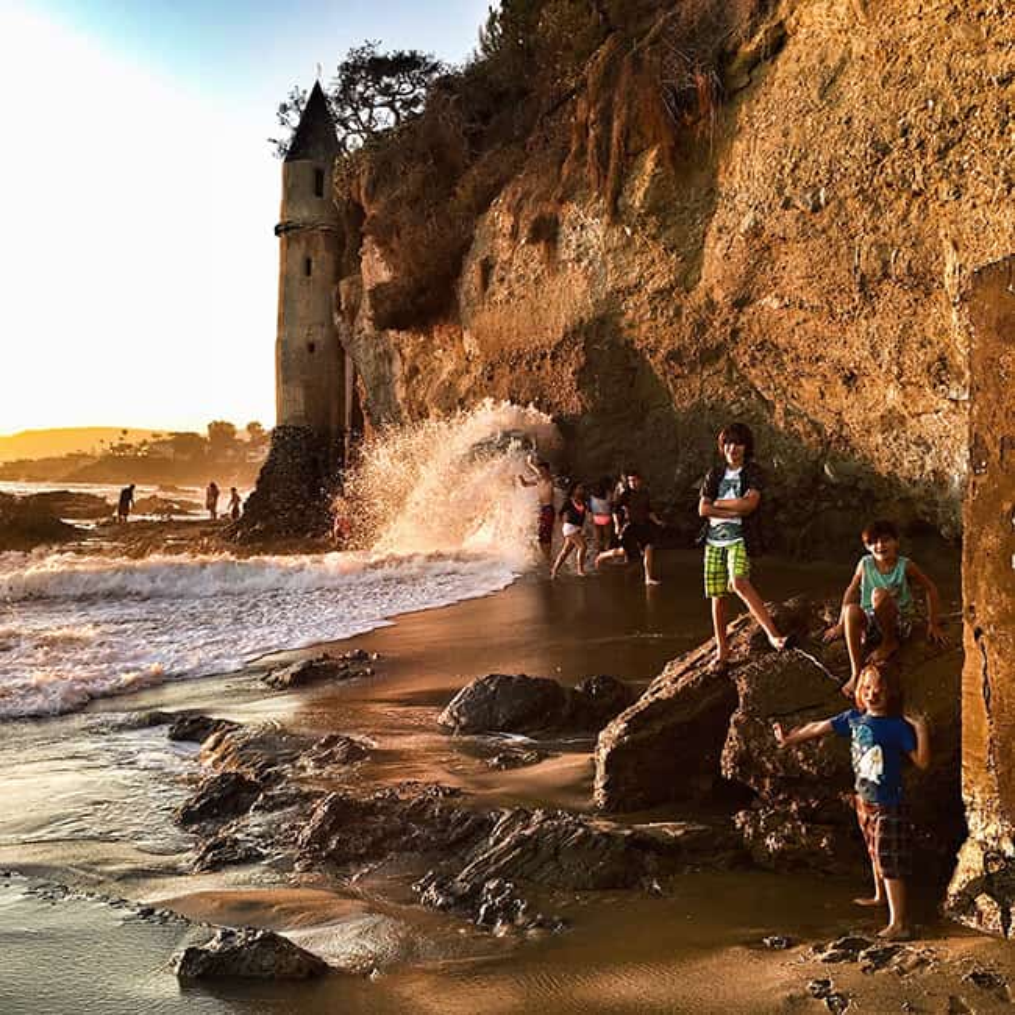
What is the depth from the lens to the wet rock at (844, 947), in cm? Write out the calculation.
Edges: (816, 951), (871, 948)
Physical size across the line of sight ≈ 17.3 cm
Size in the image = √((871 − 816)² + (951 − 948)²) = 55 px
Focal length ≈ 960 px
Depth = focal length × physical size ÷ size in the image = 960 × 17.3 ÷ 55 = 302.0 cm
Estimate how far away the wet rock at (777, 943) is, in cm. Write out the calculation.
Edges: (762, 942), (793, 942)
Physical size across the line of sight ≈ 10.2 cm
Size in the image = 793 − 762 = 31 px
Depth = focal length × physical size ÷ size in the image = 960 × 10.2 ÷ 31 = 315.9 cm
